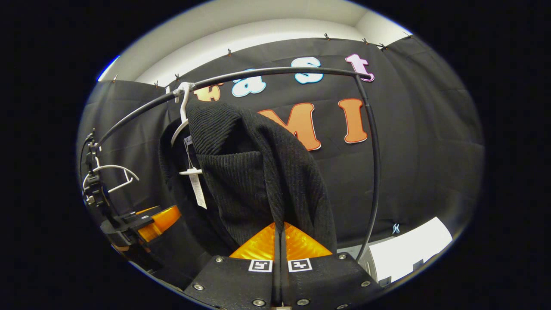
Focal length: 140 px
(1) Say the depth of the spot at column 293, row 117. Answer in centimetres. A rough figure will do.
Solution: Maybe 82 cm.
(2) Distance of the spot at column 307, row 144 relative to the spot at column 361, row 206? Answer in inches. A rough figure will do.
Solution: About 30 in.
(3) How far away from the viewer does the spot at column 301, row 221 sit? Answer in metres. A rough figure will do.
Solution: The spot at column 301, row 221 sits about 0.15 m away.
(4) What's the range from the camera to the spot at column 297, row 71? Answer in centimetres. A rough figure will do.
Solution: Somewhere near 23 cm.
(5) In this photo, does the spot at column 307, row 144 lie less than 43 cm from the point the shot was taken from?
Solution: no
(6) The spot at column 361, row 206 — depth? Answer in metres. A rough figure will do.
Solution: Somewhere near 0.92 m.
